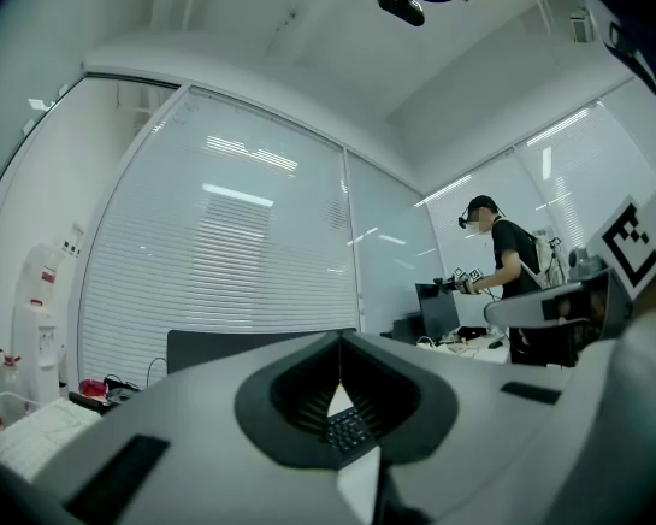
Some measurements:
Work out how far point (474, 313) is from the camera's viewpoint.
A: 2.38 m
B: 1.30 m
B

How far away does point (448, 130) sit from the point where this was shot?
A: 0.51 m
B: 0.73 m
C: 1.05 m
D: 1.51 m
D

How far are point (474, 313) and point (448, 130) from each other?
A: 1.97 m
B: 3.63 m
A

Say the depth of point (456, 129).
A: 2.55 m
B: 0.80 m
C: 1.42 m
C

